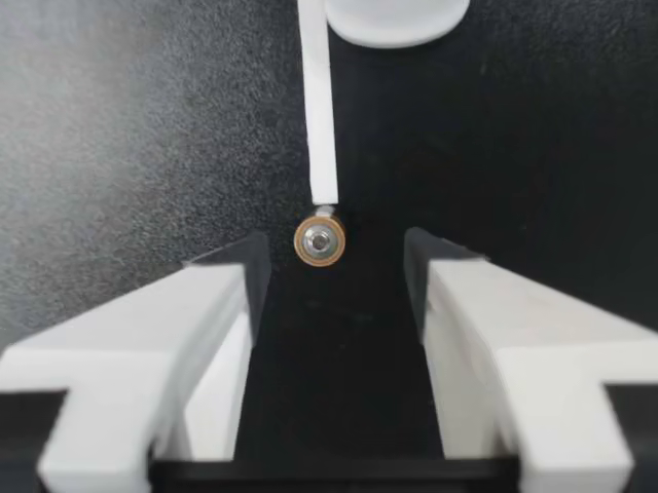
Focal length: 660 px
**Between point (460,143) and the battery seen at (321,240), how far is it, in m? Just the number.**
0.068

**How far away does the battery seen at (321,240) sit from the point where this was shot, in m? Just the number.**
0.179

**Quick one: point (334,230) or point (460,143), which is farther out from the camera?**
point (460,143)

